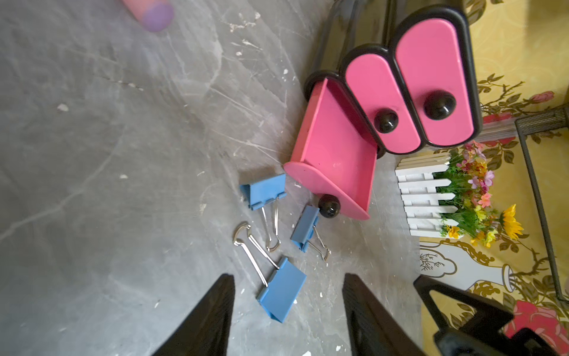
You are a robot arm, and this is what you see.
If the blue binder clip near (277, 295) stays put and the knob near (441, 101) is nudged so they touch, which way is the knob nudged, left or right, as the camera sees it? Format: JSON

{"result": "left"}

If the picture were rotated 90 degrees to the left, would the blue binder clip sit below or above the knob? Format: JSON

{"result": "below"}

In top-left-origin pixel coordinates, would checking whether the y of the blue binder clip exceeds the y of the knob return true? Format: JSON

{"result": "yes"}

